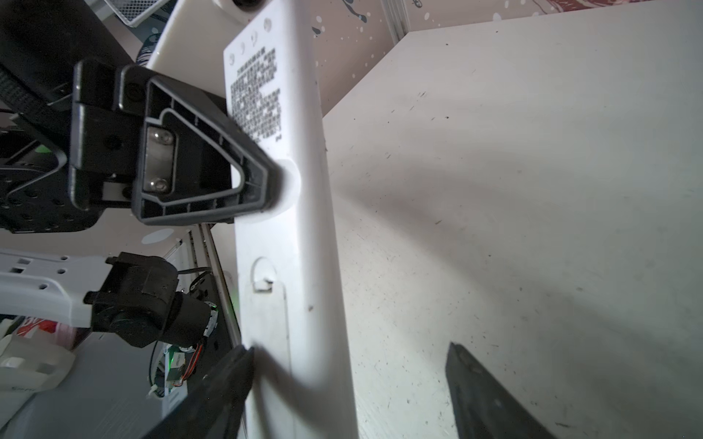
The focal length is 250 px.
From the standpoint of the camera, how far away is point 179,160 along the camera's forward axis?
0.383ft

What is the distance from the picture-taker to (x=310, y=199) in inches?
3.47

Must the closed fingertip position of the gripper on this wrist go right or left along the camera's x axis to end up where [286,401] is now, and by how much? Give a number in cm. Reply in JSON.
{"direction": "left", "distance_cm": 2.1}

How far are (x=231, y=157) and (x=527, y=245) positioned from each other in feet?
0.880

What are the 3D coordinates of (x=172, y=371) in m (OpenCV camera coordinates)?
(-0.267, 0.219, 0.370)

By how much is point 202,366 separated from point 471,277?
0.363 metres

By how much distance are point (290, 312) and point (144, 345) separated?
1.141ft

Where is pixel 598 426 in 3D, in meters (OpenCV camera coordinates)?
(0.163, 0.130, 0.162)

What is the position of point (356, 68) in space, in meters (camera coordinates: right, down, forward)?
(0.017, -0.391, 0.699)

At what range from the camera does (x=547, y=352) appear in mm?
193

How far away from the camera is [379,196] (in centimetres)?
37.5

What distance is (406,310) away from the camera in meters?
0.263

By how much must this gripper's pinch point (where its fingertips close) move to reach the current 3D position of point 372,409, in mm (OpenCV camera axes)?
(21, 117, 133)

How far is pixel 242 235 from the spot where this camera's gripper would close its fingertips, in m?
0.063

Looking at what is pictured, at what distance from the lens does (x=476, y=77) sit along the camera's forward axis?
0.425 m

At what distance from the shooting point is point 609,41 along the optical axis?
333mm

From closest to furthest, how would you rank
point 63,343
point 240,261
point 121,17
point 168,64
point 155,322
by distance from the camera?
point 240,261, point 168,64, point 155,322, point 121,17, point 63,343

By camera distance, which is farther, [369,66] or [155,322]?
[369,66]

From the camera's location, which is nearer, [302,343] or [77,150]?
[302,343]

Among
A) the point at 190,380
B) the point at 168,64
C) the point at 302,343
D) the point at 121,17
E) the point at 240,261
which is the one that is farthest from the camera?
the point at 121,17

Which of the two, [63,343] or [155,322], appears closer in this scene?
[155,322]

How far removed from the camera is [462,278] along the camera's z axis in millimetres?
253

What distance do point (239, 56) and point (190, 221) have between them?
7.3 centimetres

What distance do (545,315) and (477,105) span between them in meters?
0.301

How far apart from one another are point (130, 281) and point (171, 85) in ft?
0.937

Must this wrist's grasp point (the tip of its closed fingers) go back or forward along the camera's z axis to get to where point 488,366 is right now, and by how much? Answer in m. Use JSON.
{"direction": "forward", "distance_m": 0.111}

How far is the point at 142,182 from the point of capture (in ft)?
0.379
